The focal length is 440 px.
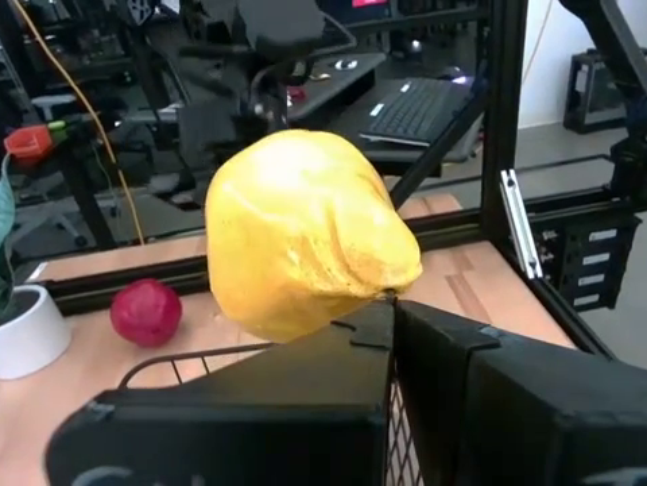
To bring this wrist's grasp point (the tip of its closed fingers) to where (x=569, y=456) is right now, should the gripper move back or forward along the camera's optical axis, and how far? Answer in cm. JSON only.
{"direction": "back", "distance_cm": 7.3}

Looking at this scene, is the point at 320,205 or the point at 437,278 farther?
the point at 437,278

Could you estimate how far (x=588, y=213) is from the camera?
65.2 cm

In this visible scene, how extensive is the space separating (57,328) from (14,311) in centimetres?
5.1

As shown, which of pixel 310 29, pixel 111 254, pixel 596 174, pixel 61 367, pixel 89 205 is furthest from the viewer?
pixel 596 174

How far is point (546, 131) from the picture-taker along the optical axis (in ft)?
10.680

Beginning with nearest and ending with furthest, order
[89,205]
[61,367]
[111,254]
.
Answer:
[61,367], [111,254], [89,205]

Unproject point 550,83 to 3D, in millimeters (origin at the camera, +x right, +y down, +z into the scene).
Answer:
(1770, -1245, 3263)

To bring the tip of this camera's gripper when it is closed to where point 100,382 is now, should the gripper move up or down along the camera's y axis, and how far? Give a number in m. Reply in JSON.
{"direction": "down", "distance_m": 0.143}

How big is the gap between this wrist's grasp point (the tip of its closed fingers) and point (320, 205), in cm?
3.8

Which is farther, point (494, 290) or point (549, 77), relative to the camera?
point (549, 77)

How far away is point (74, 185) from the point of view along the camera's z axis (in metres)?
1.976

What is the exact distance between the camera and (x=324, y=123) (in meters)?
1.026

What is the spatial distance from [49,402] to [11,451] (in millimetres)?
59

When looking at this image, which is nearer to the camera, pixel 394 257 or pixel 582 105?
pixel 394 257

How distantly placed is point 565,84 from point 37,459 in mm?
3852

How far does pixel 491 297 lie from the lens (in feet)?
1.805

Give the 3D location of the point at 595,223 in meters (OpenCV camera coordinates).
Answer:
(0.430, -0.031, 0.656)

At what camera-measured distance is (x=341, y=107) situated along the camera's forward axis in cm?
110.4

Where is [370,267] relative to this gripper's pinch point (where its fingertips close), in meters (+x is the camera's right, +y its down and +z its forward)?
(-0.006, -0.013, 0.008)

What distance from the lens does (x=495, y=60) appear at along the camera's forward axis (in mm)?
522

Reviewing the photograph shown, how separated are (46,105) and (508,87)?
9.190ft

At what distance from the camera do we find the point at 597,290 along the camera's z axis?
0.714 metres

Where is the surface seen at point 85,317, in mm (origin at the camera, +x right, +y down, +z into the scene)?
(-336, 106, 640)

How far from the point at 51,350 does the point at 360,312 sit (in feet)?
1.958

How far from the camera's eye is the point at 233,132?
348 millimetres

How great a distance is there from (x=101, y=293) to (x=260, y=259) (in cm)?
62.3
